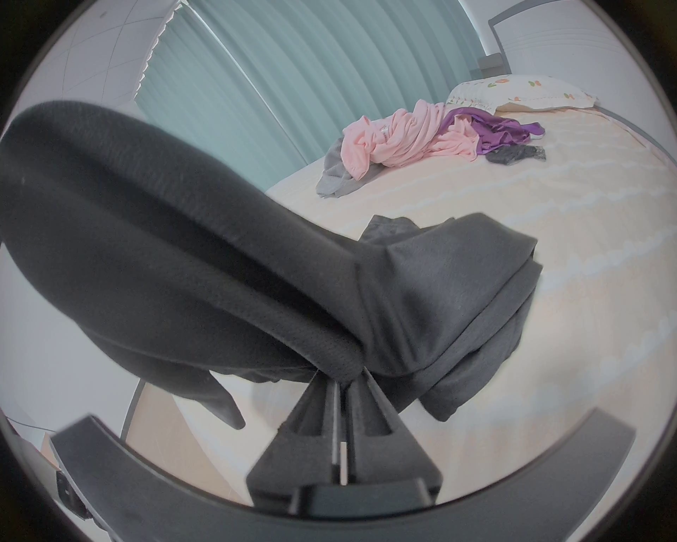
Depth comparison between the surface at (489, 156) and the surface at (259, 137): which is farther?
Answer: surface at (259, 137)
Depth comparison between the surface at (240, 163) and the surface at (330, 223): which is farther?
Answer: surface at (240, 163)
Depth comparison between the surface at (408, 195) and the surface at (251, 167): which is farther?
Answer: surface at (251, 167)
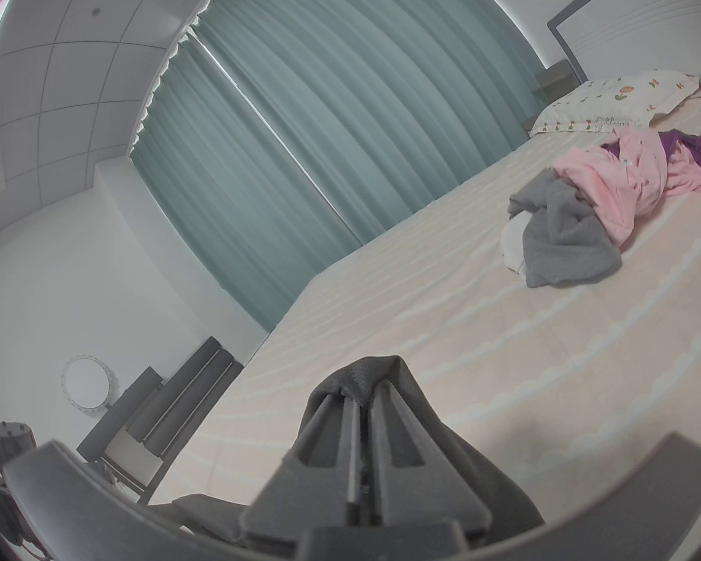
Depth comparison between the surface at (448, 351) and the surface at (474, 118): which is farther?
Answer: surface at (474, 118)
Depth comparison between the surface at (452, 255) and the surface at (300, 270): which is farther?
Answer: surface at (300, 270)
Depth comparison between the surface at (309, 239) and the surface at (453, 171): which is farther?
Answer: surface at (309, 239)
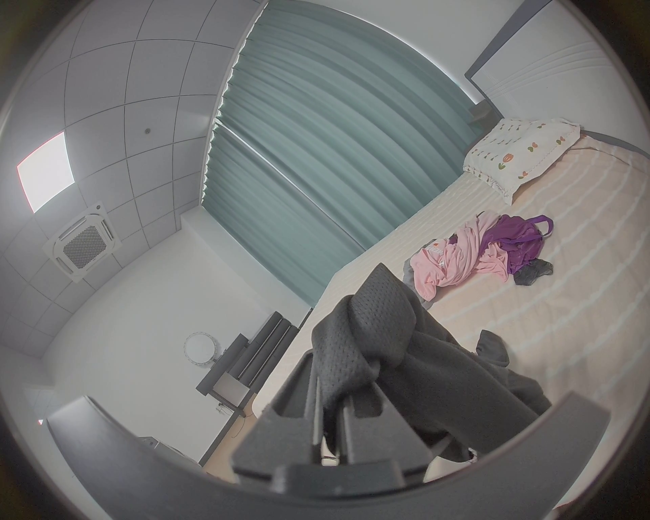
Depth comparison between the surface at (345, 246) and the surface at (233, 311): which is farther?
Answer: surface at (233, 311)
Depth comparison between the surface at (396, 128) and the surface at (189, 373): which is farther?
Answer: surface at (189, 373)
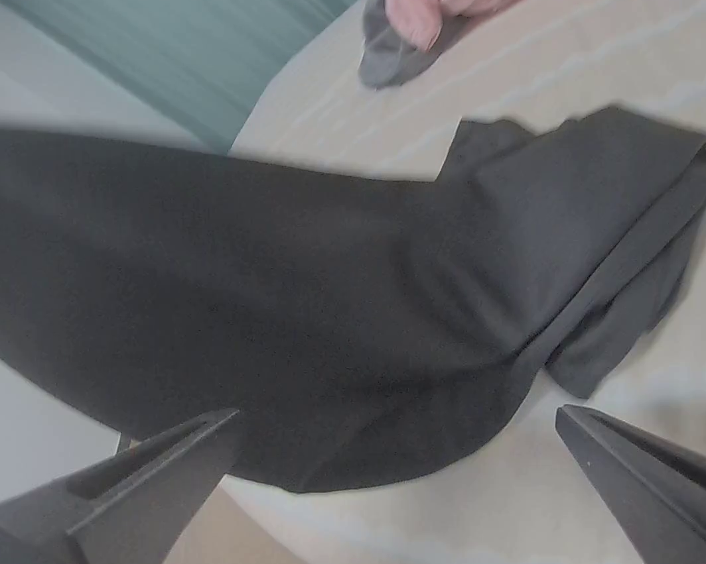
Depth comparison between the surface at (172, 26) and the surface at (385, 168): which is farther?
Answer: surface at (172, 26)
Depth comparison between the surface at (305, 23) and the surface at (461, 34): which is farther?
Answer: surface at (305, 23)
